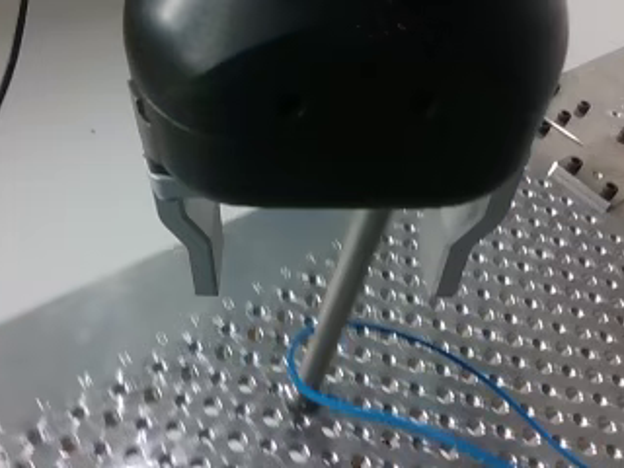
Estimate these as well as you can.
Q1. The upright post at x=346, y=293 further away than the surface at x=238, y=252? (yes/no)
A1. no

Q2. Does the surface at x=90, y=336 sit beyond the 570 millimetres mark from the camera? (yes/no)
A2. no

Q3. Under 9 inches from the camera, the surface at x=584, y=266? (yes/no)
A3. no

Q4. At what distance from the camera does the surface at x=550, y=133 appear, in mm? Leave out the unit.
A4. 482

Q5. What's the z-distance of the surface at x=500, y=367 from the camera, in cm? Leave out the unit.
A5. 31.9

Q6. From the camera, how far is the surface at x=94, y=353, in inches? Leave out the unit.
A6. 11.0

